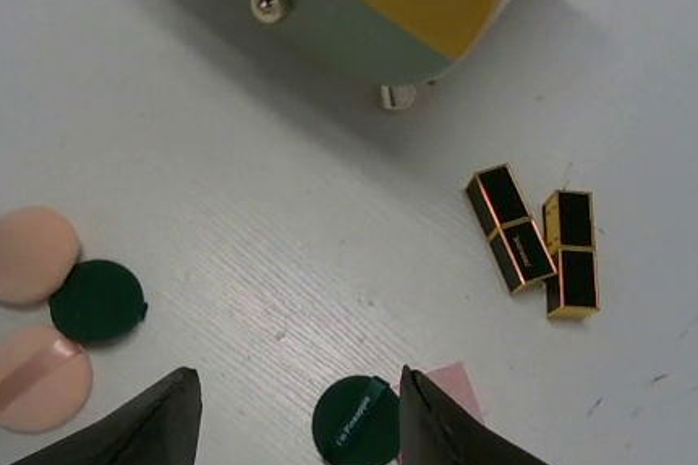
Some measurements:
* **green disc position in the image:** (358, 423)
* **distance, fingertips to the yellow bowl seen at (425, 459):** no yellow bowl visible
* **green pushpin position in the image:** no green pushpin visible
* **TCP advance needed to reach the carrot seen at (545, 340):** no carrot in this image
